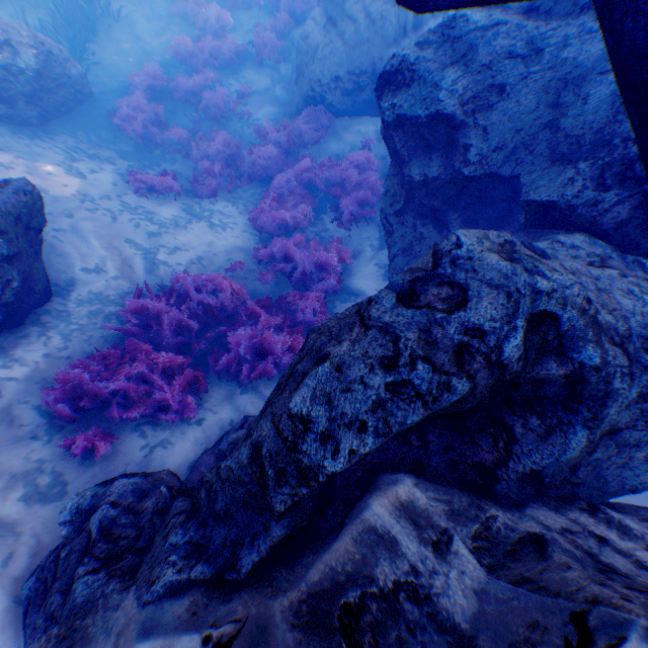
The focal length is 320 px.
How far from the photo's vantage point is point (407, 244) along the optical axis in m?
5.84

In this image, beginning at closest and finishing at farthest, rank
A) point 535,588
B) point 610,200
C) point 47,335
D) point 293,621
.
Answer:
point 293,621, point 535,588, point 610,200, point 47,335

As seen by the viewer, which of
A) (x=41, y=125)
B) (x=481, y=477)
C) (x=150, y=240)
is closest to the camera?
(x=481, y=477)

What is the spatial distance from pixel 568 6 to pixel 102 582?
7894 mm

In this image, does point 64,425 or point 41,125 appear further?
point 41,125

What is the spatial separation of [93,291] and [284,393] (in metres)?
5.42

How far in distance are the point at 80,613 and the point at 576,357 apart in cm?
365

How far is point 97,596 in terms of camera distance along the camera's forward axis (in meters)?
2.15

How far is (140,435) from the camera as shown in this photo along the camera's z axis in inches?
170

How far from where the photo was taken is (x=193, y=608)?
77.1 inches

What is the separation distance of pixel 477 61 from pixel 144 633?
6620 millimetres

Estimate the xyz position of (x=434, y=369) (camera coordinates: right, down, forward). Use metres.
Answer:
(0.72, 0.29, 2.09)

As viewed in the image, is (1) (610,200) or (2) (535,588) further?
(1) (610,200)

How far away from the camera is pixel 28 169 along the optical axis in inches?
286

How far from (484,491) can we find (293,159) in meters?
9.72

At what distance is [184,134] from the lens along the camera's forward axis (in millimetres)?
9867

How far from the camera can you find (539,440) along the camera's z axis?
2.37 m

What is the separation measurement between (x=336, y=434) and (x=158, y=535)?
1.75 m

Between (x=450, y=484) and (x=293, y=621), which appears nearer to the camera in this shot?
(x=293, y=621)

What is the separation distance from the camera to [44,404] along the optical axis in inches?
170

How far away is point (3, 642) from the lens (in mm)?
2697

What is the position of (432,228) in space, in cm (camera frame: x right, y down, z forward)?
(187, -164, 556)

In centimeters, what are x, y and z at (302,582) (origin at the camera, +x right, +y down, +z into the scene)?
(-11, 135, 169)
